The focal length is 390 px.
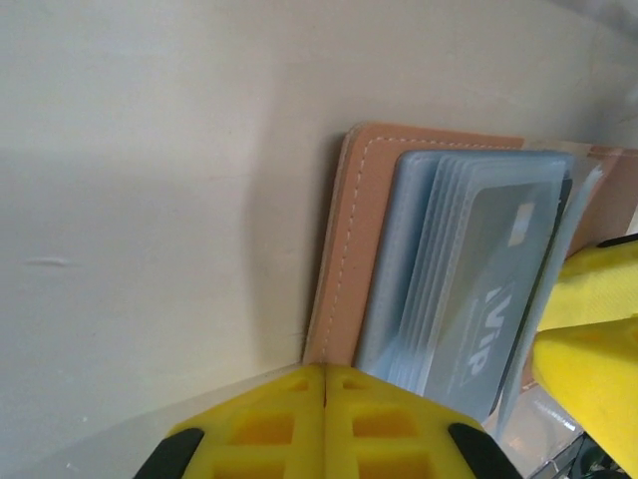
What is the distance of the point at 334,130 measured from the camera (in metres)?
0.07

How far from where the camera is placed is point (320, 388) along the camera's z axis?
0.08 m

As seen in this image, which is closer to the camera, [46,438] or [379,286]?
[46,438]

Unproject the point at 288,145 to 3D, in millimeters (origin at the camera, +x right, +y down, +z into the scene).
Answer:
(-6, -17, 70)

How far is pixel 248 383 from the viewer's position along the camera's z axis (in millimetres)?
85

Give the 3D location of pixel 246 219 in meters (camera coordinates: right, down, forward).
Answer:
(-0.013, -0.004, 0.071)

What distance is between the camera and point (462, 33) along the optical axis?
0.08m

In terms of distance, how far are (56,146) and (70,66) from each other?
0.41 inches

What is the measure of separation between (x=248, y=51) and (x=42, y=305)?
49 millimetres

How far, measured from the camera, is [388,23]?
73mm

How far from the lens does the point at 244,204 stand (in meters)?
0.07

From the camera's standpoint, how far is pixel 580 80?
11.6 centimetres

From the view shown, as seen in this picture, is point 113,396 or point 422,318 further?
point 422,318

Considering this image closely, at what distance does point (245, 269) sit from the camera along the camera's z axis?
0.07 m

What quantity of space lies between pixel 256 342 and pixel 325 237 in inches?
1.04

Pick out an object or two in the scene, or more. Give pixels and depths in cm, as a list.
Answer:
- tabletop (150,150): 5.8 cm

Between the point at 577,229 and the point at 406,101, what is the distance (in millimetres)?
96
